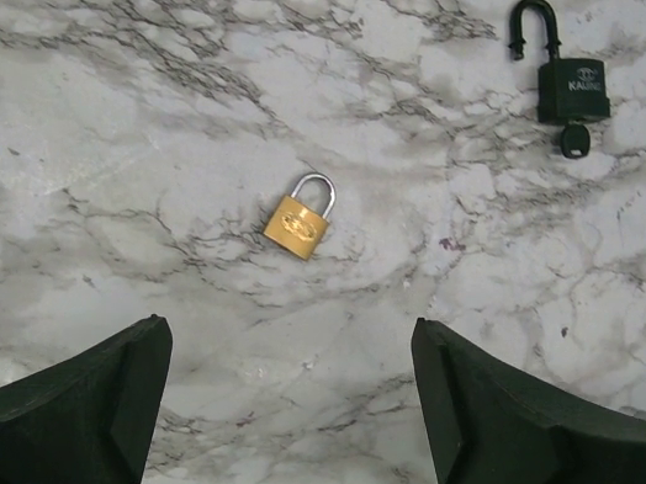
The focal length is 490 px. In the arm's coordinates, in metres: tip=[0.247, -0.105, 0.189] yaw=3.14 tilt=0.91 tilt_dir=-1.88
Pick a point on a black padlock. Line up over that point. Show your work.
Black padlock: at (572, 85)
Going straight down, the gripper lands at: (204, 292)
Gap right in the image ≈ 0.286 m
Gap up in the image ≈ 0.159 m
Image right, in the arm's axes = (cos(yaw), sin(yaw)) = (cos(3.14), sin(3.14)) = (-1.000, 0.002)
Image up, in the arm's axes = (-sin(yaw), cos(yaw)) = (-0.002, -1.000)
Move = gap right × image right + gap up × image up = 0.286 × (-1.000, 0.002) + 0.159 × (-0.002, -1.000) = (-0.286, -0.158) m
New position = tip + move = (0.247, -0.105) + (-0.286, -0.158) = (-0.039, -0.263) m
Length of the move = √((-0.286)² + (-0.158)²) = 0.327 m
Lined up before the move (within 0.02 m)? 0.327 ≥ 0.02, so no
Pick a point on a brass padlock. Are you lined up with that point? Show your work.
Brass padlock: at (296, 227)
Going straight down, the gripper lands at: (204, 292)
Gap right in the image ≈ 0.059 m
Gap up in the image ≈ 0.043 m
Image right, in the arm's axes = (cos(yaw), sin(yaw)) = (cos(3.14), sin(3.14)) = (-1.000, 0.002)
Image up, in the arm's axes = (-sin(yaw), cos(yaw)) = (-0.002, -1.000)
Move = gap right × image right + gap up × image up = 0.059 × (-1.000, 0.002) + 0.043 × (-0.002, -1.000) = (-0.059, -0.043) m
New position = tip + move = (0.247, -0.105) + (-0.059, -0.043) = (0.188, -0.148) m
Length of the move = √((-0.059)² + (-0.043)²) = 0.073 m
Lined up (within 0.02 m)? 0.073 ≥ 0.02, so no
